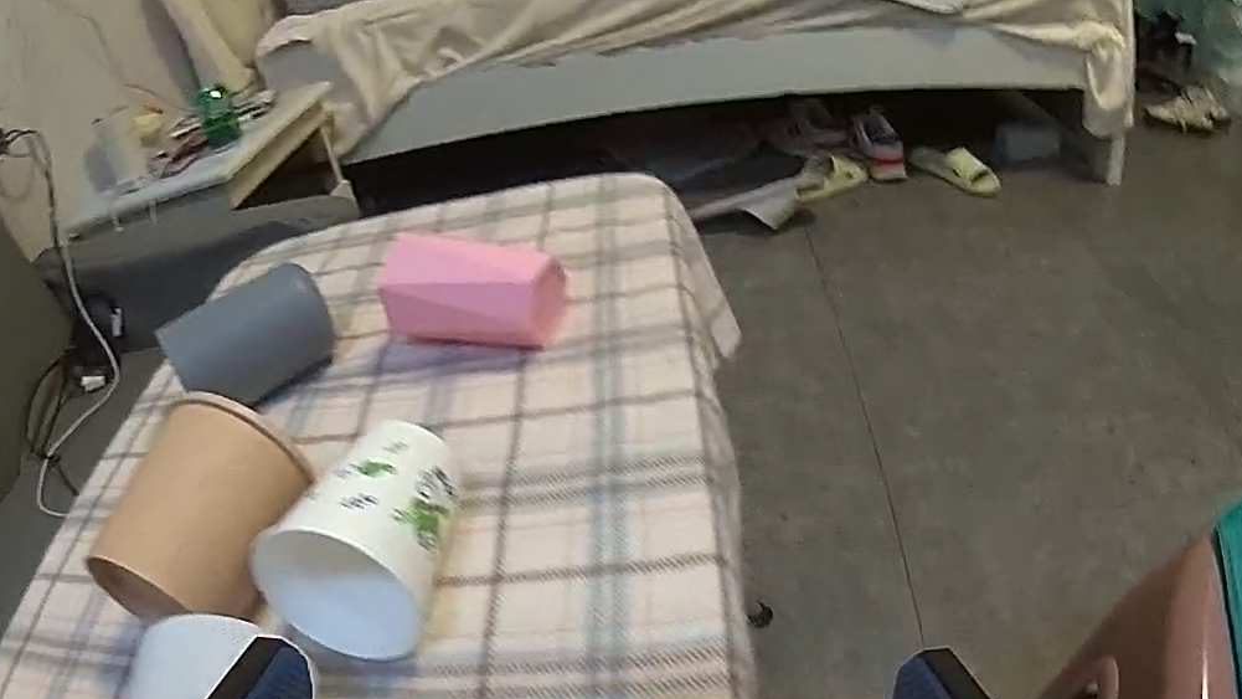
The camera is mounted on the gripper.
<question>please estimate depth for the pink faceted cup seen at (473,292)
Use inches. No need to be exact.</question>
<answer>16 in</answer>
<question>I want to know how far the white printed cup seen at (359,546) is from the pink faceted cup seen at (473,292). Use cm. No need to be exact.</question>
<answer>20 cm</answer>
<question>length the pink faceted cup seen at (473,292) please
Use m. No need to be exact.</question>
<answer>0.11 m</answer>
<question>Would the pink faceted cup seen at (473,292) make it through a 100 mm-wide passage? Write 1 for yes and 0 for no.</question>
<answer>1</answer>
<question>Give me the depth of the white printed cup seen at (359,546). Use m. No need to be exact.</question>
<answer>0.25 m</answer>
